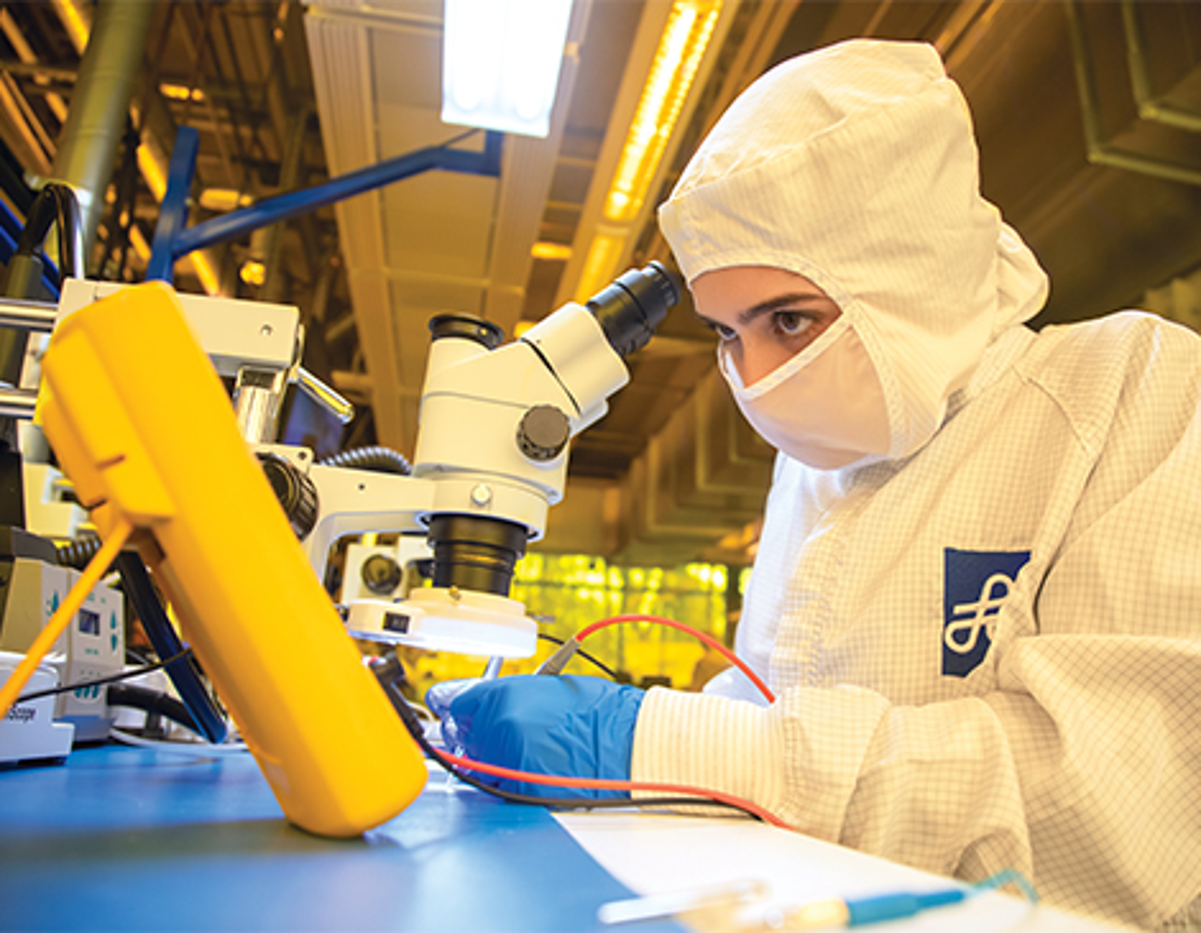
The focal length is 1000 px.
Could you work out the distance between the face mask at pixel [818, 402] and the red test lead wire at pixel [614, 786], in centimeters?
~38 cm
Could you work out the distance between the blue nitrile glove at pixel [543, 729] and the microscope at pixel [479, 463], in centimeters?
~17 cm
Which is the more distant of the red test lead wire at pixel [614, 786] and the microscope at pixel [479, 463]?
the microscope
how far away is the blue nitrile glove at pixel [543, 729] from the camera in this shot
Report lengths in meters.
~0.60 m
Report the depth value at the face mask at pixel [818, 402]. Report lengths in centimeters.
~80 cm
